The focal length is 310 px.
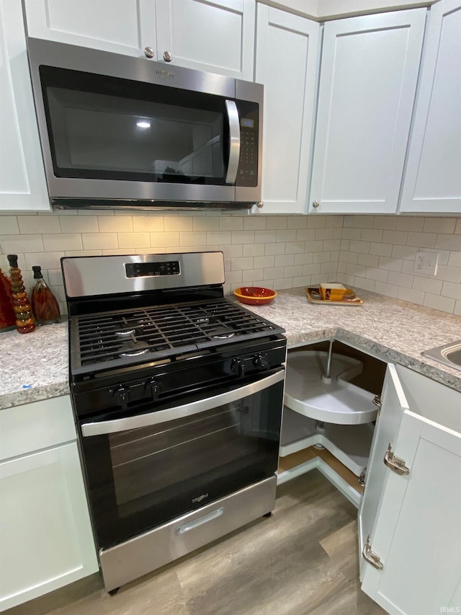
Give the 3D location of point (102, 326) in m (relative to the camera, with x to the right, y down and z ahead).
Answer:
(-0.50, 0.08, 1.22)

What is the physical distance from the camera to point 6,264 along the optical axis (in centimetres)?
126

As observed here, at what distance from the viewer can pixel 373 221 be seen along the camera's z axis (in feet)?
5.92

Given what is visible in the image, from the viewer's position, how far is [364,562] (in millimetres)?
1119

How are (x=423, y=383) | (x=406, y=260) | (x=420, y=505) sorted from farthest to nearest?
(x=406, y=260), (x=423, y=383), (x=420, y=505)

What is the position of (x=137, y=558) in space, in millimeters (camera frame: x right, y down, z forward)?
(-339, 911, 1130)

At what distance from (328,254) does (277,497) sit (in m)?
1.43

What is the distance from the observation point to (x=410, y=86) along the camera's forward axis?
1.22m

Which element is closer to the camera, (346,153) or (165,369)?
(165,369)

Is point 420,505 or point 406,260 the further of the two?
point 406,260

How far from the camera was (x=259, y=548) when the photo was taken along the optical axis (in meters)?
1.35

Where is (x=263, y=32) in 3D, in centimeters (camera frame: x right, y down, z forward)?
(13, -103, 117)

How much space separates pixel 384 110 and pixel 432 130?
0.21 m

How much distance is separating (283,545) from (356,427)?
69cm

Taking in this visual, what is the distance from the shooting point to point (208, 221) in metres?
1.59

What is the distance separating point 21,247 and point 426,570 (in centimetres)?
179

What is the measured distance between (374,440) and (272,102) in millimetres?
1423

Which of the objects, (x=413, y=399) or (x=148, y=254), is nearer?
(x=413, y=399)

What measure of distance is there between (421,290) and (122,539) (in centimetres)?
172

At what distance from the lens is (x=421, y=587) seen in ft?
3.05

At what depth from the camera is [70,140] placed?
946mm

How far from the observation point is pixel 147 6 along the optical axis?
3.18 feet

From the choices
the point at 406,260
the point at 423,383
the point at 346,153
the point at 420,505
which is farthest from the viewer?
the point at 406,260
